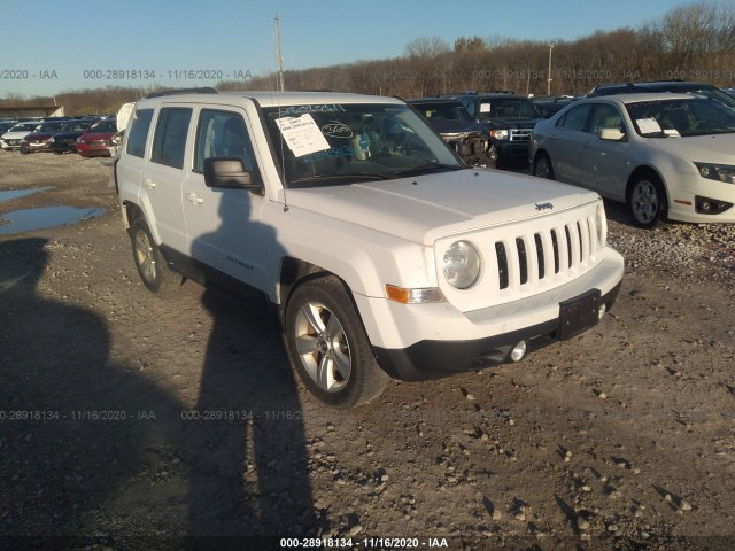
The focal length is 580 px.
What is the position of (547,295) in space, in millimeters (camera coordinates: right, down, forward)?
(998, 112, 3244)

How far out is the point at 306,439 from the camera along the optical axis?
3359 millimetres

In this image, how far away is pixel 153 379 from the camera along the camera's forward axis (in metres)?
4.19

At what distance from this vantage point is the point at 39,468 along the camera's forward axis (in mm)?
3195

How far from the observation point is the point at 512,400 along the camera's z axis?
12.1 ft

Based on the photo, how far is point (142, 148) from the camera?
223 inches

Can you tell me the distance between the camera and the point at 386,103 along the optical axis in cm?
475

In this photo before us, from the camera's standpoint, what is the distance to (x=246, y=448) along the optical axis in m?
3.29

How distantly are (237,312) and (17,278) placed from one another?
3.36 meters

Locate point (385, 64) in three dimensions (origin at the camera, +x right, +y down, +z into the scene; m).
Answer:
(1.64, -19.42, 53.84)

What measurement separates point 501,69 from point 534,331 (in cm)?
5858

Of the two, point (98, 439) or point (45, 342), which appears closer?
point (98, 439)

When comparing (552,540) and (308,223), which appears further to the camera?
(308,223)

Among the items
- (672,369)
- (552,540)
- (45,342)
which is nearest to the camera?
(552,540)

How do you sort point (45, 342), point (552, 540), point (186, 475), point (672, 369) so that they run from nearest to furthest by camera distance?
point (552, 540) → point (186, 475) → point (672, 369) → point (45, 342)

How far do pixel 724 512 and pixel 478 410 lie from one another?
1.35 metres

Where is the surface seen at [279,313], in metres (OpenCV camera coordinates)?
(-0.58, 0.26, 3.89)

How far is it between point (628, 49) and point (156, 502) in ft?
171

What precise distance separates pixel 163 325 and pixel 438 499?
327cm

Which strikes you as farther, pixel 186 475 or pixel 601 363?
pixel 601 363

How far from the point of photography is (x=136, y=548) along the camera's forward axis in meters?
2.58

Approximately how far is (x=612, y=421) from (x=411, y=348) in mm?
1366

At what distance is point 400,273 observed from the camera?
290cm
